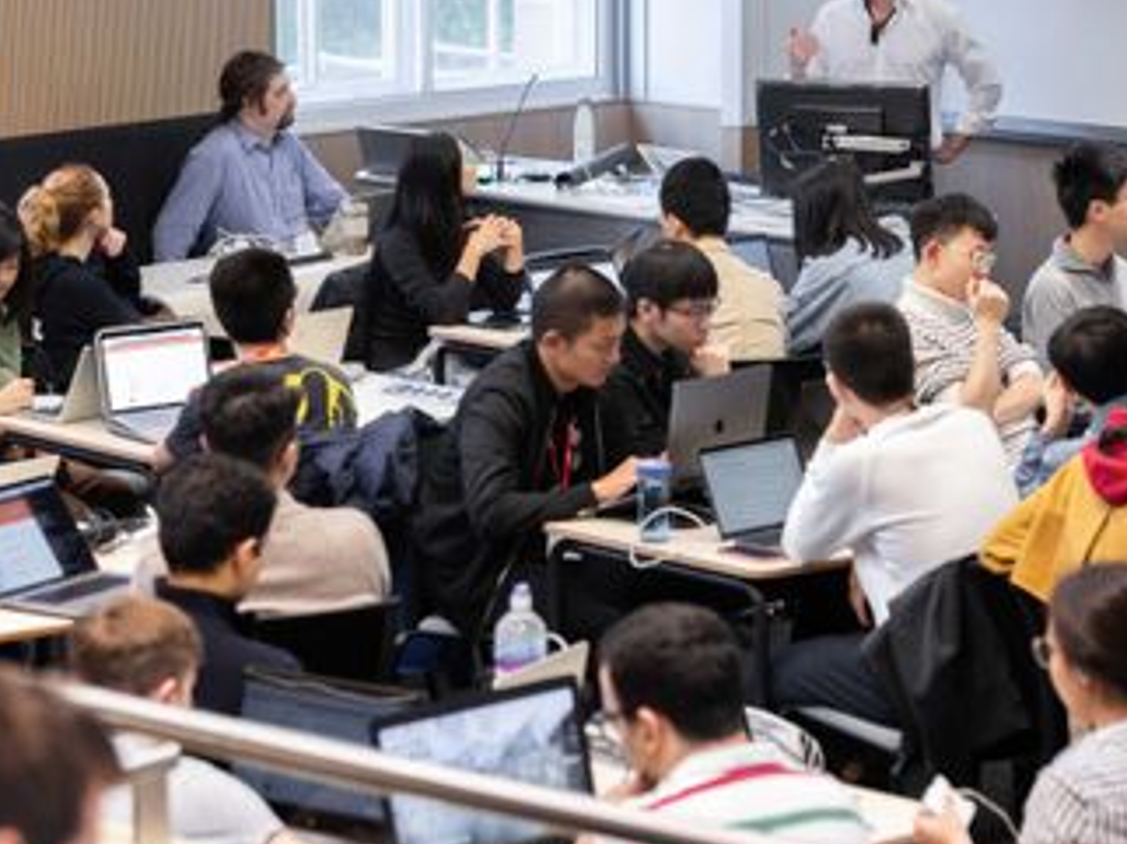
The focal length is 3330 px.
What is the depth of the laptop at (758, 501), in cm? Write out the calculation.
Edges: (758, 440), (758, 548)
True size ~ 22.3 cm
Size in the image = 548 - 440 = 108 px
Depth = focal length * true size / size in the image = 3330 * 22.3 / 108 = 687.6 cm
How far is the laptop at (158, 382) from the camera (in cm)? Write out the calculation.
Edges: (154, 323), (154, 443)
True size ~ 28.5 cm
Size in the image = 443 - 323 = 120 px
Depth = focal length * true size / size in the image = 3330 * 28.5 / 120 = 790.9 cm
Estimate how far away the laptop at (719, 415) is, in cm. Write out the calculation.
Edges: (696, 377), (696, 481)
True size ~ 22.6 cm
Size in the image = 481 - 377 = 104 px
Depth = focal length * true size / size in the image = 3330 * 22.6 / 104 = 723.6 cm
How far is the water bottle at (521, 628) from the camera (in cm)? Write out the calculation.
Edges: (520, 581), (520, 670)
True size ~ 16.8 cm
Size in the image = 670 - 581 = 89 px
Depth = focal length * true size / size in the image = 3330 * 16.8 / 89 = 628.6 cm
